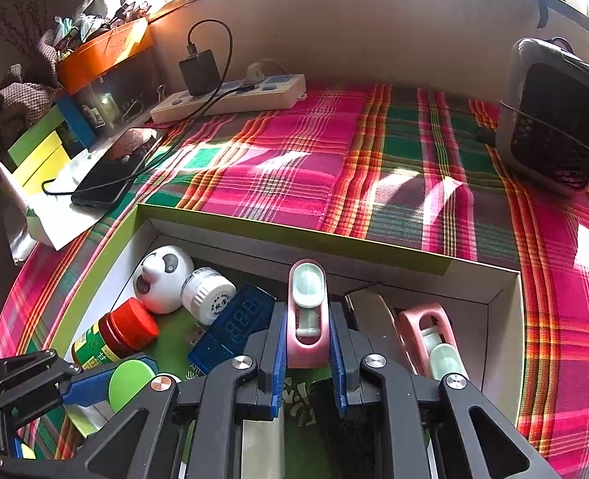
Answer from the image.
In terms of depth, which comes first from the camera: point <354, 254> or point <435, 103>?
point <354, 254>

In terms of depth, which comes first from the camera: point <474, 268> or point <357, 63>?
point <474, 268>

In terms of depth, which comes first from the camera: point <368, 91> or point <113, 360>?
point <113, 360>

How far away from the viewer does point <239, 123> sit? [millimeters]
The camera is 297 mm from point <239, 123>.

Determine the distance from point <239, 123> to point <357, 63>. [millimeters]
I get 206 mm.

